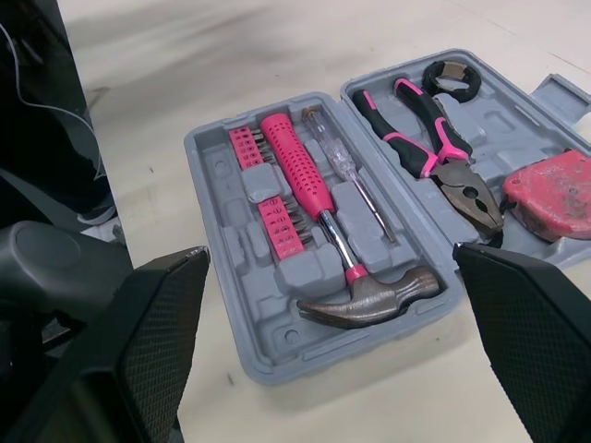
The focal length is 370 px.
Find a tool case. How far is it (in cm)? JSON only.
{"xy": [513, 129], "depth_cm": 25.8}
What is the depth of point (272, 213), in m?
0.23
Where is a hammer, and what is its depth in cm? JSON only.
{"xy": [376, 302], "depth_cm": 19.4}
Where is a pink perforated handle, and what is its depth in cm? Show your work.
Location: (302, 174)
Edge pixels: (283, 172), (312, 158)
Apparent size = √((312 − 283)² + (172 − 158)²) = 32 px
Real size ≈ 2.2 cm
Distance = focal length × real size ÷ apparent size = 370 × 2.2 ÷ 32 = 25.4 cm
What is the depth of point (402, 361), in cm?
18.3
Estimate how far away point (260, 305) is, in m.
0.20
